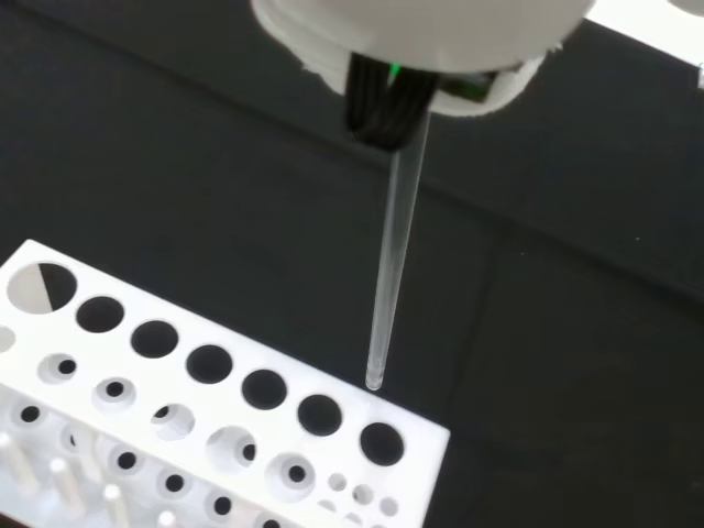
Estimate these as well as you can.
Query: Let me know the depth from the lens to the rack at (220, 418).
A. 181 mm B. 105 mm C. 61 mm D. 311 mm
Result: D
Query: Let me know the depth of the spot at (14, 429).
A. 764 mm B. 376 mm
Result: B
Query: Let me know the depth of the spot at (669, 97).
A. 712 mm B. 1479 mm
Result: A
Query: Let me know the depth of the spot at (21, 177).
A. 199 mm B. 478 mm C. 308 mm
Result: B
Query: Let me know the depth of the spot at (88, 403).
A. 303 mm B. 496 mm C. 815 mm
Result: A
